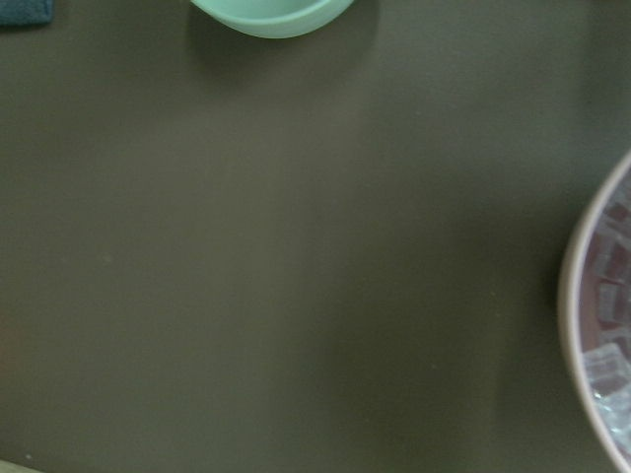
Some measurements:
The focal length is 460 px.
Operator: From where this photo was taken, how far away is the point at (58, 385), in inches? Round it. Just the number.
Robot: 13
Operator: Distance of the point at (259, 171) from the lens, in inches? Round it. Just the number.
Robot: 12
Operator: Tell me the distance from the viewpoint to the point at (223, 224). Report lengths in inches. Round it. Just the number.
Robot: 12
